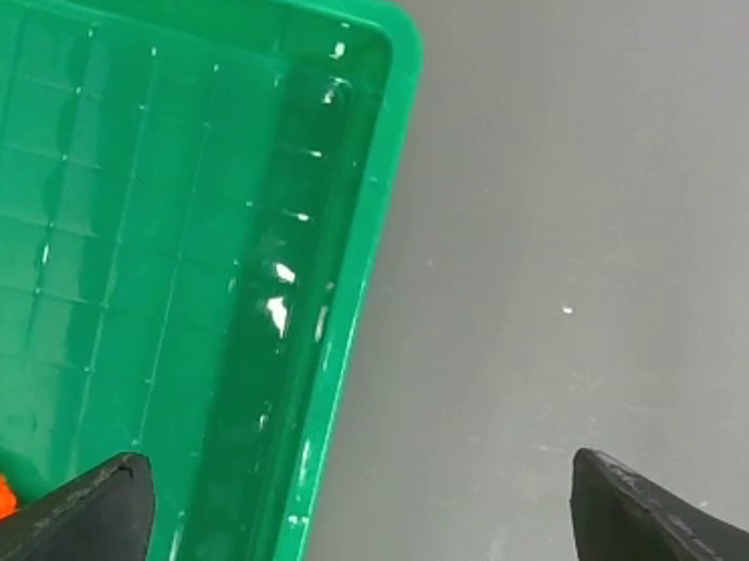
Which side should I shove the green tray seen at (103, 142) from, right or left, so it slides out of the frame across the more distant side edge?
left

Which side of the frame, left or right, holds the green tray seen at (103, 142)?
left

